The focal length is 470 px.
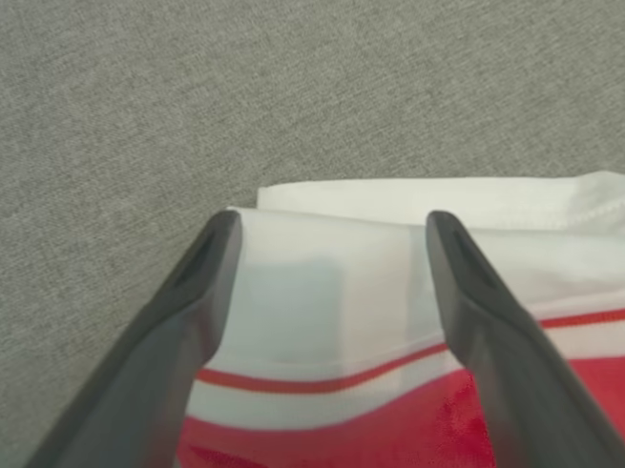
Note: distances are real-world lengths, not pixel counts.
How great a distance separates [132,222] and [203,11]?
79mm

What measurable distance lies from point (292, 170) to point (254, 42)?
0.160 ft

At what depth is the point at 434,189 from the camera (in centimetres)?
14.8

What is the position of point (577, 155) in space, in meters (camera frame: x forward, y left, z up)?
(0.155, -0.090, 0.027)

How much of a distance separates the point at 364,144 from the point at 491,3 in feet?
0.24

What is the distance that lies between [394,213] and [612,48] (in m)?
0.10

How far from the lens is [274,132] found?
151 mm

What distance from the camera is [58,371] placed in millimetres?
138

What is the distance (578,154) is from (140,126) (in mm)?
147

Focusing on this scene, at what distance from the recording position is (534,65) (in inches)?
6.27

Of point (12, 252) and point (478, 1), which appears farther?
point (478, 1)

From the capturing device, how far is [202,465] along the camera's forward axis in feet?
0.41

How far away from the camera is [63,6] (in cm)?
15.9

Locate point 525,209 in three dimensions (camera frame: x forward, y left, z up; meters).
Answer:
(0.148, -0.068, 0.008)

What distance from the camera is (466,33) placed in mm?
160

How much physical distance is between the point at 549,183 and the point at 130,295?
13.7 cm

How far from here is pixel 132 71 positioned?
0.15 meters

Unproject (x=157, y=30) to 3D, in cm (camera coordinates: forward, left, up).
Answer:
(15.7, 5.4, 7.1)

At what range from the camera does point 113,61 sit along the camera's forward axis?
15.5 cm
